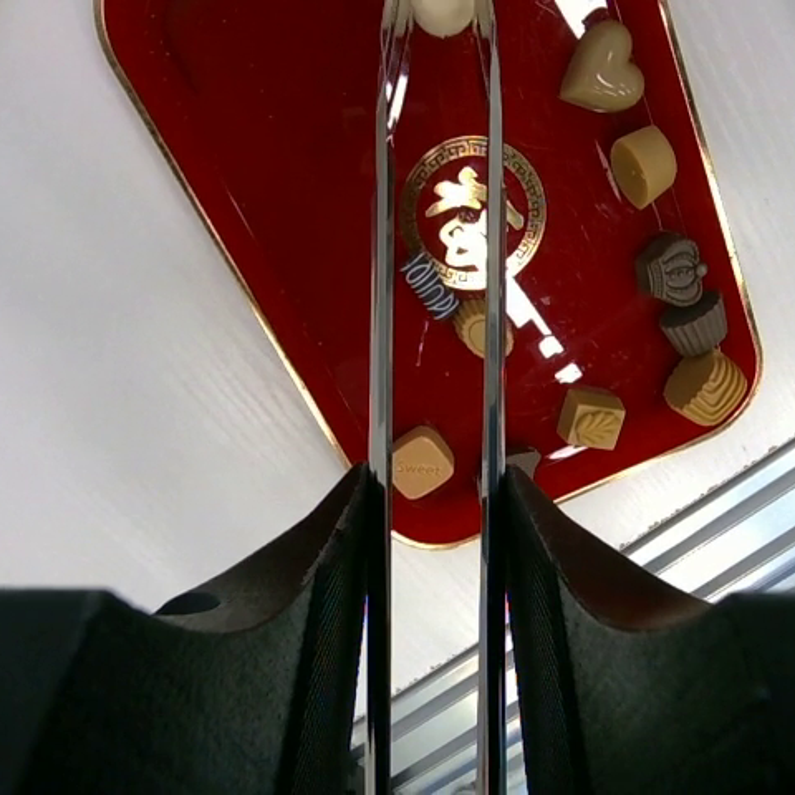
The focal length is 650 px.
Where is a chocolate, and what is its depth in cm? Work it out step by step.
Location: (671, 272)
Edge pixels: (641, 252), (701, 282)
Span in the image = √((701 − 641)² + (282 − 252)²) = 67 px
Actual span ≈ 2.5 cm
Distance from the camera = focal length × actual span / span in the image = 650 × 2.5 / 67 = 24.3 cm
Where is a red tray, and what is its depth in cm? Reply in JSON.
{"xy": [252, 91], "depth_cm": 22.4}
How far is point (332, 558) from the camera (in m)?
0.090
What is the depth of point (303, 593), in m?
0.076
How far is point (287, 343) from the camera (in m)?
0.246
